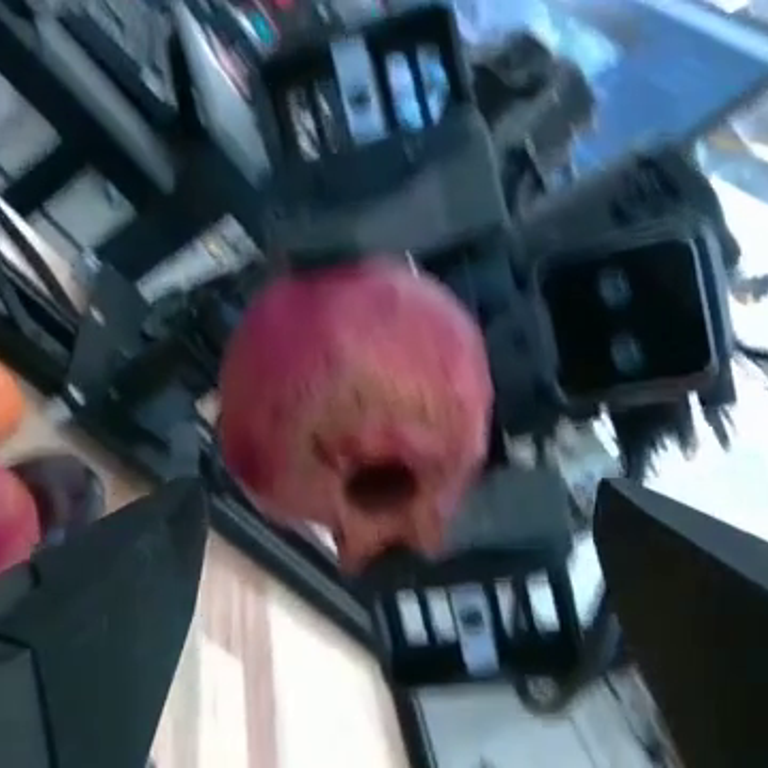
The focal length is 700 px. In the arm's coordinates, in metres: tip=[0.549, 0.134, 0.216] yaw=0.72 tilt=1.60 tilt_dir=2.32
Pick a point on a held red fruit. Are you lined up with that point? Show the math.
Held red fruit: at (353, 417)
Spot straight below the gripper: left of the image
Offset right in the image ~ -0.020 m (as if seen from straight overhead; perspective puts the point's pixel right of the landing spot)
Offset up in the image ~ -0.008 m
Image right, in the arm's axes = (cos(yaw), sin(yaw)) = (cos(0.72), sin(0.72)) = (0.752, 0.659)
Image up, in the arm's axes = (-sin(yaw), cos(yaw)) = (-0.659, 0.752)
Move = offset right * image right + offset up * image up = -0.020 * (0.752, 0.659) + (-0.008) * (-0.659, 0.752) = (-0.010, -0.019) m
New position = tip + move = (0.549, 0.134) + (-0.010, -0.019) = (0.539, 0.115) m
Distance to move = sqrt((-0.010)**2 + (-0.019)**2) = 0.021 m
Lined up (within 0.02 m)? 0.021 >= 0.02, so no
